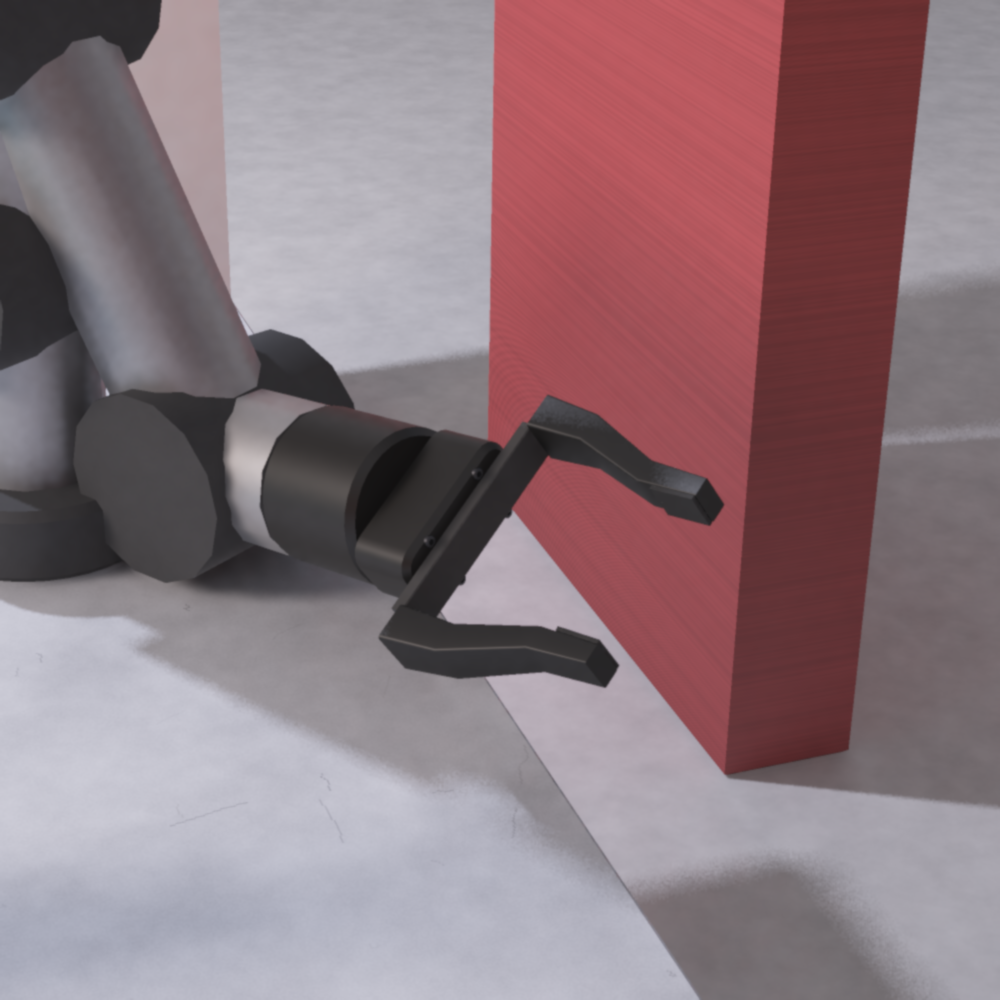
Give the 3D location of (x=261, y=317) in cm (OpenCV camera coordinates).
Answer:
(-34.1, -26.1, 302.9)

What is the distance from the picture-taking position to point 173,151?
2358 millimetres

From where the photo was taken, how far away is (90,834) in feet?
2.520

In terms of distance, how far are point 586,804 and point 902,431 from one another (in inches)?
37.12

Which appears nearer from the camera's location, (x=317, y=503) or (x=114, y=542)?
(x=317, y=503)

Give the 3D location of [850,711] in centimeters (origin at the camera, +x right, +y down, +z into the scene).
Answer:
(33.6, 20.3, 203.1)

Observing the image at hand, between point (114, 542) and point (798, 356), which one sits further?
point (798, 356)

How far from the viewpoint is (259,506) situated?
871 mm

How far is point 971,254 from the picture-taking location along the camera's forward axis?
10.864 feet

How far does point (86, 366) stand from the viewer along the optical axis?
92.8 centimetres

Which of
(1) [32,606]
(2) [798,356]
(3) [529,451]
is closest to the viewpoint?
(3) [529,451]

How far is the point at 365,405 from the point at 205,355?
187.0 centimetres

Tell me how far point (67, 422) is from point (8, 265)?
3.54 inches

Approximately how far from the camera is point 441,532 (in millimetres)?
822

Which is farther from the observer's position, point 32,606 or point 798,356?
point 798,356

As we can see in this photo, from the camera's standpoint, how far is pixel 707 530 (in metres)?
1.967

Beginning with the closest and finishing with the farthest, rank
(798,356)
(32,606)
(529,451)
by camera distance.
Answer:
1. (529,451)
2. (32,606)
3. (798,356)

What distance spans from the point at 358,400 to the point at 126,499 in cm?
186.6

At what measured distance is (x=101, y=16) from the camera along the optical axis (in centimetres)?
85.4

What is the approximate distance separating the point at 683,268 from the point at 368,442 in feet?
3.715

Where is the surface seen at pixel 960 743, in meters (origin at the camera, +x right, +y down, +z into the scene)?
(0.451, 0.238, 2.073)

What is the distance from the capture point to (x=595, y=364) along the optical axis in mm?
2176

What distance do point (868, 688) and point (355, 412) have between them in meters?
1.379
